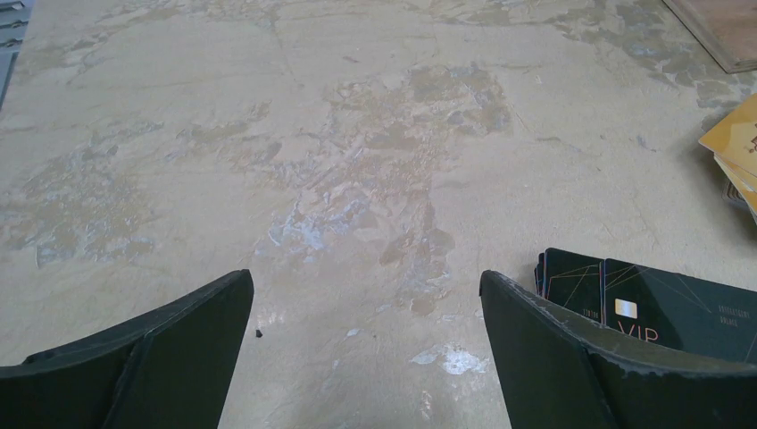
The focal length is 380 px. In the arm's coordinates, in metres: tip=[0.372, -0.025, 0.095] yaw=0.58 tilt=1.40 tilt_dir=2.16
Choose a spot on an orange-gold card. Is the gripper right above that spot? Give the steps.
Orange-gold card: at (729, 138)
Where the gripper would land: (373, 336)
Gap right in the picture ≈ 0.243 m
Gap up in the picture ≈ 0.126 m
Picture right, in the arm's axes = (cos(yaw), sin(yaw)) = (cos(0.58), sin(0.58)) = (0.836, 0.548)
Picture up, in the arm's axes = (-sin(yaw), cos(yaw)) = (-0.548, 0.836)
Move = gap right × picture right + gap up × picture up = 0.243 × (0.836, 0.548) + 0.126 × (-0.548, 0.836) = (0.134, 0.238) m
New position = tip + move = (0.372, -0.025) + (0.134, 0.238) = (0.506, 0.213) m
Length of the move = √(0.134² + 0.238²) = 0.273 m
Lined up (within 0.02 m)? 0.273 ≥ 0.02, so no
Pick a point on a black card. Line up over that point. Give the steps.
Black card: at (571, 268)
Where the gripper would land: (373, 336)
Gap right in the picture ≈ 0.111 m
Gap up in the picture ≈ 0.031 m
Picture right, in the arm's axes = (cos(yaw), sin(yaw)) = (cos(0.58), sin(0.58)) = (0.836, 0.548)
Picture up, in the arm's axes = (-sin(yaw), cos(yaw)) = (-0.548, 0.836)
Move = gap right × picture right + gap up × picture up = 0.111 × (0.836, 0.548) + 0.031 × (-0.548, 0.836) = (0.076, 0.087) m
New position = tip + move = (0.372, -0.025) + (0.076, 0.087) = (0.448, 0.062) m
Length of the move = √(0.076² + 0.087²) = 0.116 m
Lined up to begin with (within 0.02 m)? 0.116 ≥ 0.02, so no
